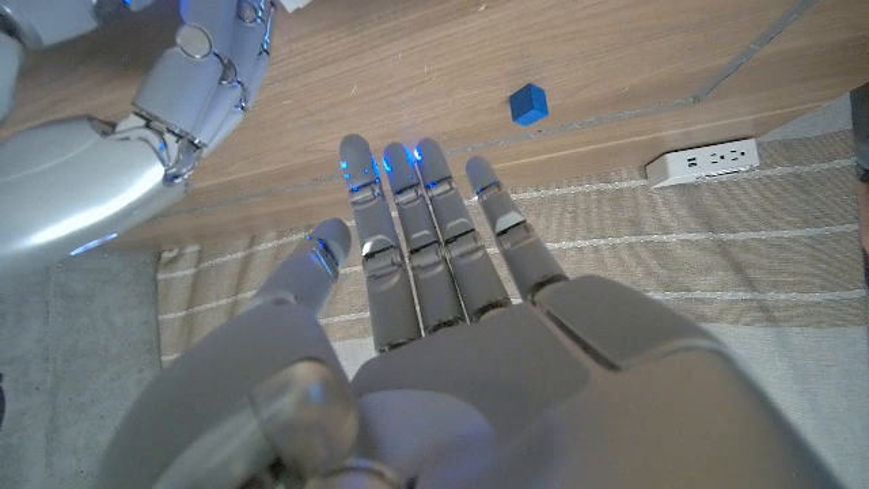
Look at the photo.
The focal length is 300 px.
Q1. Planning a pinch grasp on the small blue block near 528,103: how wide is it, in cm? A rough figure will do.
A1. Probably around 3 centimeters.

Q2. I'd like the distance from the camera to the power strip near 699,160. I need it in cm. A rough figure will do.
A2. 52 centimeters from the camera.

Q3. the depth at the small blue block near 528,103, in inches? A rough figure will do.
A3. Looks like 12 inches.

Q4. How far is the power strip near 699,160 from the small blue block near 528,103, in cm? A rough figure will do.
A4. Best guess: 43 centimeters.

